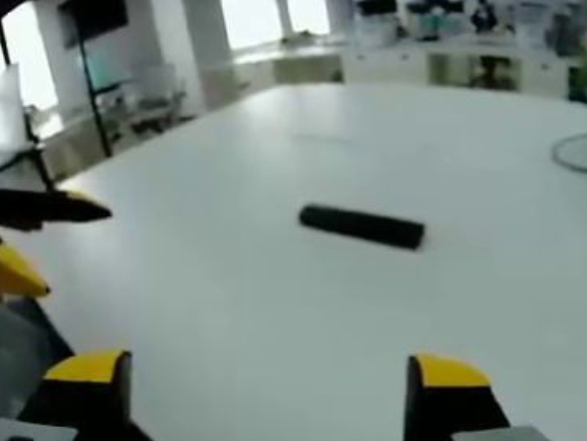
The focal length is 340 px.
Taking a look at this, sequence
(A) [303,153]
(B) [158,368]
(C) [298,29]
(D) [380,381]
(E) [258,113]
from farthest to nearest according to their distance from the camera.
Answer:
(C) [298,29], (E) [258,113], (A) [303,153], (B) [158,368], (D) [380,381]

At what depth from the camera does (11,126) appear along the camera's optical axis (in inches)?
26.51

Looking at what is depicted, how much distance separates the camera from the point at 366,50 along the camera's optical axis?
231.3 centimetres

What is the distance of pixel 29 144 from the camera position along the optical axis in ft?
2.273

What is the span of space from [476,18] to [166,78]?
389.3cm

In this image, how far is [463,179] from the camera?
450mm

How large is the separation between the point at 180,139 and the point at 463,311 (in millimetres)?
803

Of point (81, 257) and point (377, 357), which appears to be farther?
point (81, 257)

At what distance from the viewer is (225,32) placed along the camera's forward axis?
11.248ft

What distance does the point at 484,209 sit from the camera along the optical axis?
379mm

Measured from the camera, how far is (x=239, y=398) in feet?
0.727

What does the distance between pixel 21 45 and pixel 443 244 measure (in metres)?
3.701

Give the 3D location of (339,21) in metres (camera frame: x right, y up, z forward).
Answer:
(0.766, 3.012, 4.483)

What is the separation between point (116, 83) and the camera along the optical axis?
1713 mm

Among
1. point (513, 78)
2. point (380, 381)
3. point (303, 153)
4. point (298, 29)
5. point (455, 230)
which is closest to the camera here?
point (380, 381)

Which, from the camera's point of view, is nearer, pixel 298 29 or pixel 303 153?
pixel 303 153

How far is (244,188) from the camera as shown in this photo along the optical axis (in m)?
0.523

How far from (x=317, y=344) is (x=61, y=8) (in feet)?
7.318

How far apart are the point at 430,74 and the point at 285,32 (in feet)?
9.694

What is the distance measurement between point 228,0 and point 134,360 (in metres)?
4.479

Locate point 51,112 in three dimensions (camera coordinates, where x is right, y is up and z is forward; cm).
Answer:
(-216.9, 93.9, 234.9)

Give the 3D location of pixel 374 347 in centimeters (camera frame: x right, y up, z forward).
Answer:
(6.4, -10.0, 24.7)

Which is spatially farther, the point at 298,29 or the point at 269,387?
the point at 298,29
